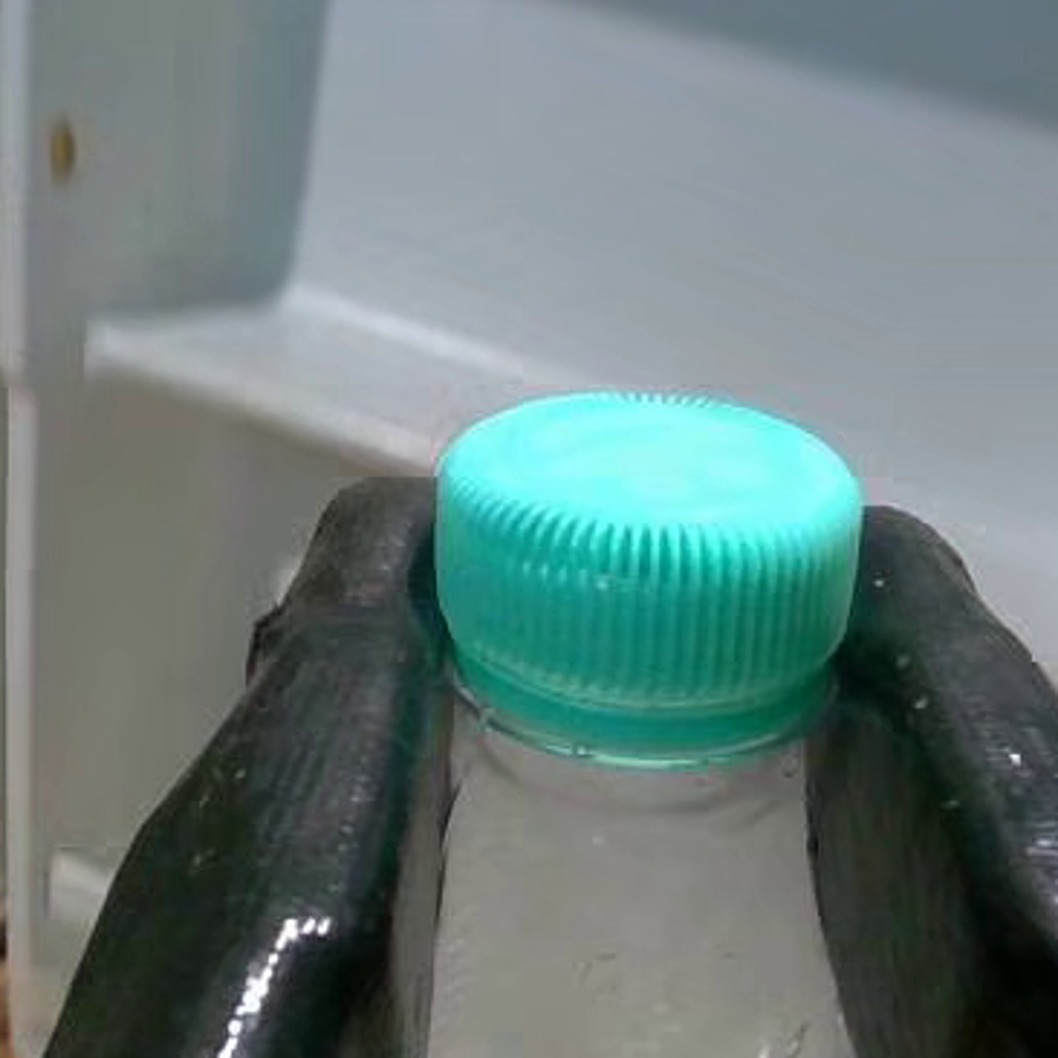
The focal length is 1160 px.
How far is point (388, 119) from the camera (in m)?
0.35
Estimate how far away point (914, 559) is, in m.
0.08
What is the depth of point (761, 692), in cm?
7.5
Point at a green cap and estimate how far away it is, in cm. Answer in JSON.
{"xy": [648, 553], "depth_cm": 7.0}
